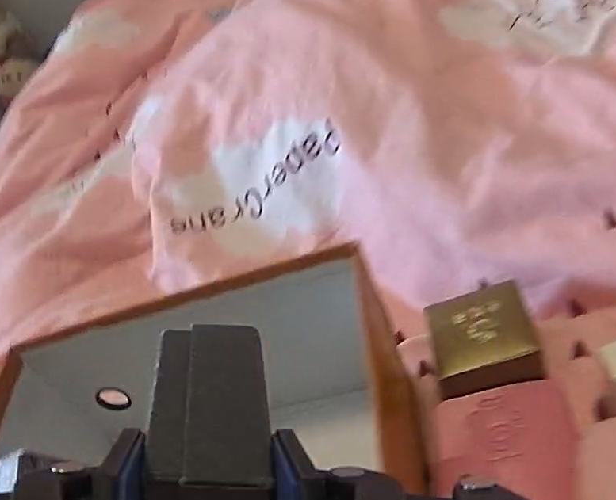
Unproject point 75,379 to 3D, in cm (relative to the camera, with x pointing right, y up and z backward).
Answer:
(-14.2, -7.9, -34.1)

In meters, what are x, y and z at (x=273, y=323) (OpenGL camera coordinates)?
(-0.018, -0.039, -0.314)

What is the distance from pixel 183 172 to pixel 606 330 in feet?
1.205

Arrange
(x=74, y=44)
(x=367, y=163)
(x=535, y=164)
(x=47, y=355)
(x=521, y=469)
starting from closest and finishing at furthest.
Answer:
(x=521, y=469) → (x=47, y=355) → (x=535, y=164) → (x=367, y=163) → (x=74, y=44)

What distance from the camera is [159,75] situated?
809mm

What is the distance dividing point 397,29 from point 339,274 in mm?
309

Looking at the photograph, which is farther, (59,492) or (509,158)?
(509,158)

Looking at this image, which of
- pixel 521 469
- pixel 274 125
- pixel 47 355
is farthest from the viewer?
pixel 274 125

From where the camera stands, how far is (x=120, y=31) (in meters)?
0.839

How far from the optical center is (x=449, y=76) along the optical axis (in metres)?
0.468

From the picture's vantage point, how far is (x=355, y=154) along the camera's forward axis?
0.433m

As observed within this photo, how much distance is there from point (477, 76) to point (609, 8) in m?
0.170

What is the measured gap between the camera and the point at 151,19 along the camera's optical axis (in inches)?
34.46

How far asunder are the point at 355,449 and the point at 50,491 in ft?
0.876

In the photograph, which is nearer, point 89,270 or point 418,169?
point 418,169

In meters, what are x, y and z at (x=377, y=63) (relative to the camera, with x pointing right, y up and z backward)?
(0.060, 0.151, -0.468)

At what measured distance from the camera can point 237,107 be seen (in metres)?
0.516

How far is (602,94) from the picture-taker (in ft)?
1.307

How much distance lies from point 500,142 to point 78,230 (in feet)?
1.220

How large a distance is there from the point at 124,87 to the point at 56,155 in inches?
6.11

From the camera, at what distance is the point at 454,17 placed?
0.532m

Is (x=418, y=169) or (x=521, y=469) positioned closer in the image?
(x=521, y=469)

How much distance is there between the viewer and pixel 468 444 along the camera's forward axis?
0.284 m
